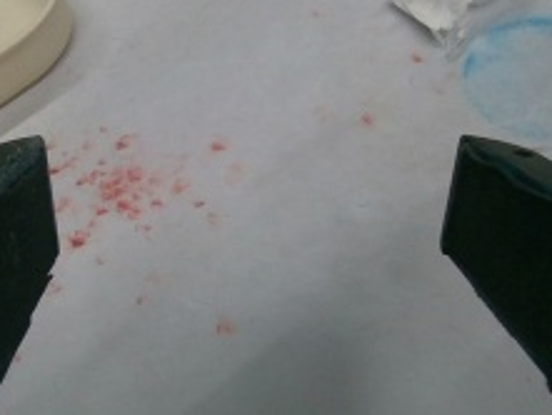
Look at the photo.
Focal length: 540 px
Q: Would you say point 528,333 or point 453,36 is farther from the camera?
A: Point 453,36
Q: Tell me how far into the scene point 548,331 sits, measured from the camera. In cm, please. A rough figure will do.
A: Roughly 8 cm
Q: For the log: distance between point 445,113 and point 528,333? In cm, please. A rough figure will do.
A: Roughly 9 cm
Q: How much farther from the viewer is point 111,148 than point 273,228? In cm, please. A rough figure will do.
A: Roughly 2 cm
